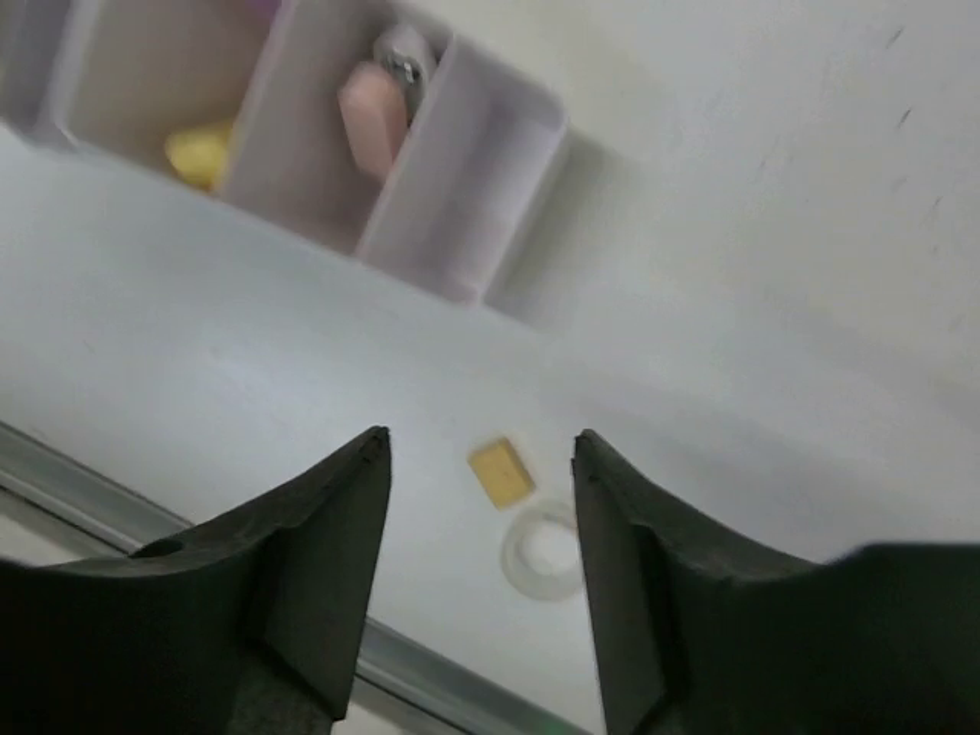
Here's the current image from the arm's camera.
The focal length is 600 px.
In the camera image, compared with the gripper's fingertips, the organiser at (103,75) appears higher.
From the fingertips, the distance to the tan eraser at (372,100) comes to 6.0 inches.
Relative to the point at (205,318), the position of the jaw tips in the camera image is lower.
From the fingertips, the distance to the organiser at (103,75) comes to 7.2 inches.
